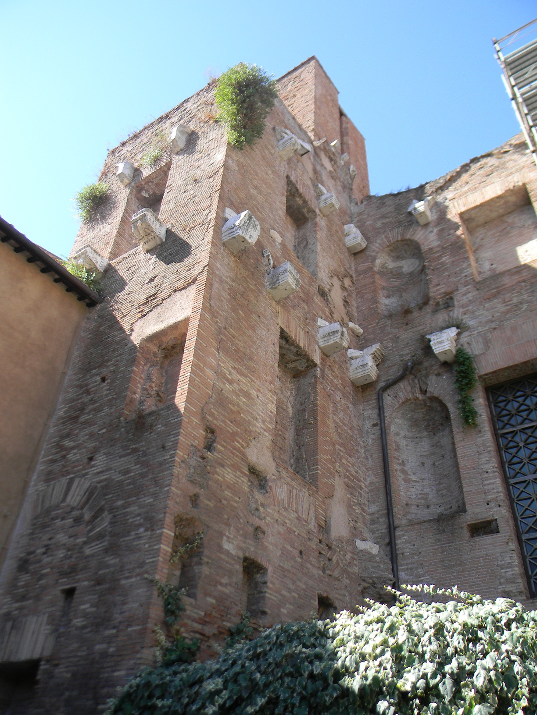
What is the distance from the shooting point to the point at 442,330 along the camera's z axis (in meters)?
9.15

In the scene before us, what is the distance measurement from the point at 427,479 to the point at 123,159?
683 cm

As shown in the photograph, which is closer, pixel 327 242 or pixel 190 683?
pixel 190 683

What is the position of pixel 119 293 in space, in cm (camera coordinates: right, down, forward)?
(-182, -78, 786)

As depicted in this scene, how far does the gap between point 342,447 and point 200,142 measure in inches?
182

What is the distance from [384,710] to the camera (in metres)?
3.87

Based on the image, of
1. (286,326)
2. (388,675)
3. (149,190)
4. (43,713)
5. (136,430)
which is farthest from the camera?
(149,190)

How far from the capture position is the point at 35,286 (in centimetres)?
750

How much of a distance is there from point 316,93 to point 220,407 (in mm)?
9383

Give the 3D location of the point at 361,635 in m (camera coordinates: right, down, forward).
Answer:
(0.65, 1.93, 4.46)

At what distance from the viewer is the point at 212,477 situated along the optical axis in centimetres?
583

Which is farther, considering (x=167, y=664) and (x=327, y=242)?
(x=327, y=242)

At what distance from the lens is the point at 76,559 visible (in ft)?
18.4

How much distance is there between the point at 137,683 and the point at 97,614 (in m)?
0.84

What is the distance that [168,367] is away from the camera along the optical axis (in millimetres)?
6941

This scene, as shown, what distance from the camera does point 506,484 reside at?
7762 mm

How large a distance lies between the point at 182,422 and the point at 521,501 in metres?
4.36

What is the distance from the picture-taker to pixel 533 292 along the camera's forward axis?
8688 millimetres

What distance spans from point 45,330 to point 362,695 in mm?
5235

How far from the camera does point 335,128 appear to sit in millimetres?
13727

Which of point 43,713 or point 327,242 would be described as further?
point 327,242

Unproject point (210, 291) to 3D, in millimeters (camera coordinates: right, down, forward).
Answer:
(-612, -705, 6809)

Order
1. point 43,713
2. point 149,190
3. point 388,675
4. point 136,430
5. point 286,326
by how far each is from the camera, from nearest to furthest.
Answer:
1. point 388,675
2. point 43,713
3. point 136,430
4. point 286,326
5. point 149,190
